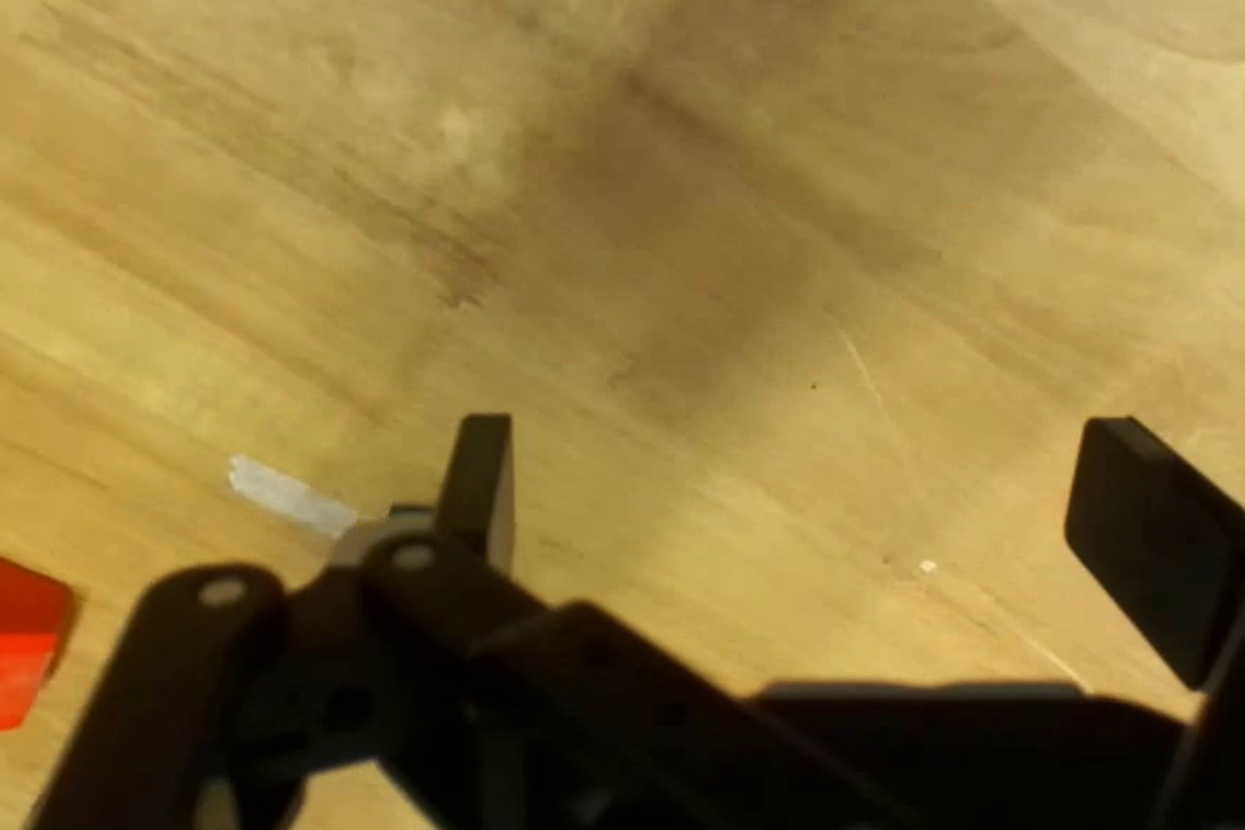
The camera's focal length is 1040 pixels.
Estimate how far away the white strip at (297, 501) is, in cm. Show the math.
True size ≈ 4.0 cm
Edge pixels: (230, 471), (352, 525)
Size in pixels = √((352 − 230)² + (525 − 471)²) = 133 px
Depth = focal length × true size ÷ size in pixels = 1040 × 4.0 ÷ 133 = 31.3 cm
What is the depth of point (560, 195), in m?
0.288
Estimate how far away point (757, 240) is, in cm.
29.7
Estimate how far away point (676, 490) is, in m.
0.325
